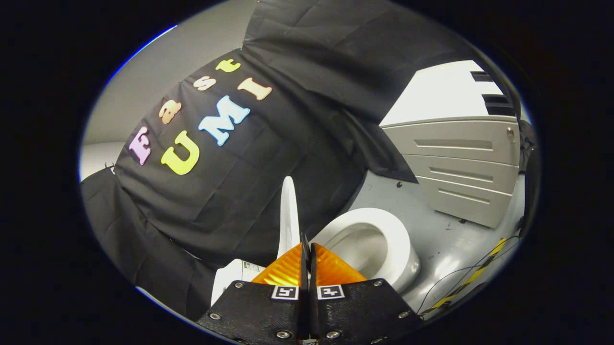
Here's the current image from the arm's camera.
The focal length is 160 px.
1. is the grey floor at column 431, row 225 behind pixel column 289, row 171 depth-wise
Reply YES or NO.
NO
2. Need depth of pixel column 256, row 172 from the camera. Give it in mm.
It's 961 mm away.
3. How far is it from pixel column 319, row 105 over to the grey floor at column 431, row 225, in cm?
That's roughly 107.5 cm.
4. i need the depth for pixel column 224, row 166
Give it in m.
Roughly 0.907 m from the viewpoint.
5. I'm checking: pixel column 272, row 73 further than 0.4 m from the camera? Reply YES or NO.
YES
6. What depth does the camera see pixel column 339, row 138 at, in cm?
Looks like 111.4 cm.
